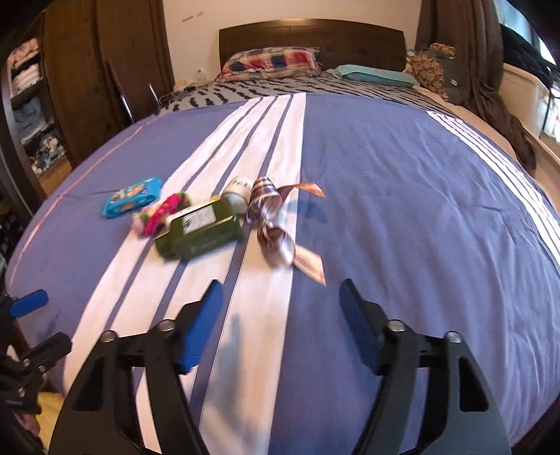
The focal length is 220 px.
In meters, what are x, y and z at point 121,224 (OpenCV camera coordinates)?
(-0.212, -0.007, 0.232)

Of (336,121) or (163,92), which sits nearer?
(336,121)

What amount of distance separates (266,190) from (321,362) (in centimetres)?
14.2

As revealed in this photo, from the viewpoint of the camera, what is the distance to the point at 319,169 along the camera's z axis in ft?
0.875

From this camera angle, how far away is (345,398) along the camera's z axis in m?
0.093

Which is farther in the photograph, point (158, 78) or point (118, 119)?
point (158, 78)

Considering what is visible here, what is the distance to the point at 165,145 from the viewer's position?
1.388ft

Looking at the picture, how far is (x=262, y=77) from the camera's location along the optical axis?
110.4cm

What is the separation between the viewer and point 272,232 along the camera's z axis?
16.8cm

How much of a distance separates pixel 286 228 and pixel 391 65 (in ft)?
5.932

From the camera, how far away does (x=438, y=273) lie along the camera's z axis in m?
0.140

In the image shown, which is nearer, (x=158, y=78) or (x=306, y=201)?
(x=306, y=201)

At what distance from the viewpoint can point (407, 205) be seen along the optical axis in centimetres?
20.5

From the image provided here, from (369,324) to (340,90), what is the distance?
91.7 cm

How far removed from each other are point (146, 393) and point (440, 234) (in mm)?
285

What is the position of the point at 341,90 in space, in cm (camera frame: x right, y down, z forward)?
(25.6, -58.1, 73.4)

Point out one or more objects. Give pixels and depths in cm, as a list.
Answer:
- white cup [238, 189]: 20.0 cm
- green packet [199, 229]: 17.5 cm
- bed [402, 174]: 25.3 cm
- curled ribbon [276, 245]: 16.2 cm

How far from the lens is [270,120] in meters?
0.440
